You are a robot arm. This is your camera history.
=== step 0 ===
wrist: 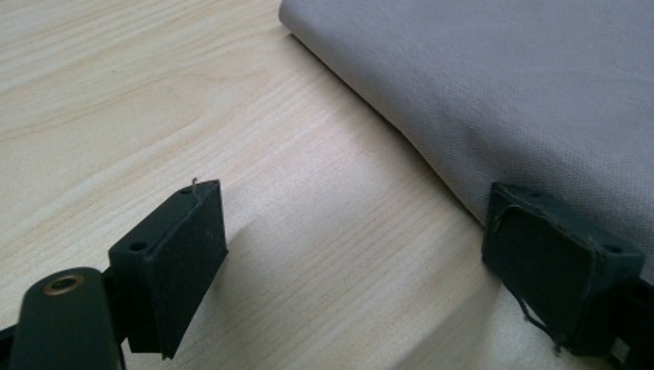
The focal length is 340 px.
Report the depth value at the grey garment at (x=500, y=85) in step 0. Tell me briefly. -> Approximately 0.099 m.
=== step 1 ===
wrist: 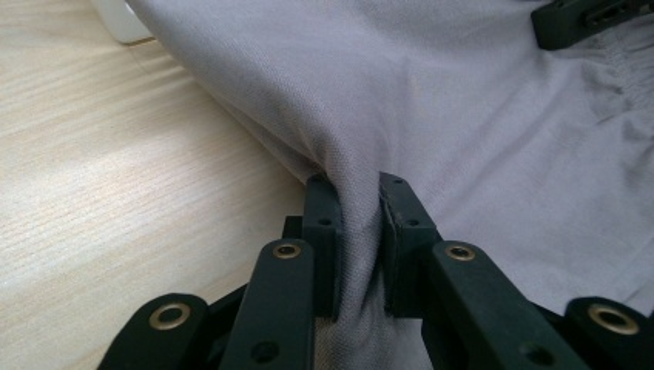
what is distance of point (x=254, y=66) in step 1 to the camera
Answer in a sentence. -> I'd say 0.095 m.
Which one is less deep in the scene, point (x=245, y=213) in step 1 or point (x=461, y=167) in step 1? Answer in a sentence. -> That would be point (x=245, y=213) in step 1.
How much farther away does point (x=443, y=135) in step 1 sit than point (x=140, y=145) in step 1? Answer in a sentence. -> My estimate is 0.026 m.
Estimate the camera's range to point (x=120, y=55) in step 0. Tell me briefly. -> 0.144 m.
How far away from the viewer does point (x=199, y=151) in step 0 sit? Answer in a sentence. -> I'd say 0.121 m.
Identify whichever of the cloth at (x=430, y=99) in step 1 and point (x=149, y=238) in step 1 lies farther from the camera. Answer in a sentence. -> It would be the cloth at (x=430, y=99) in step 1.
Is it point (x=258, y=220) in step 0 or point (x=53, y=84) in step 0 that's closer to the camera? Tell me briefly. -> Point (x=258, y=220) in step 0, by the look of it.
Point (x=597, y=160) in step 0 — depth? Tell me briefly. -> Somewhere near 0.079 m.
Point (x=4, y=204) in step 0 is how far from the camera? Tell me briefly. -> Estimated at 0.112 m.
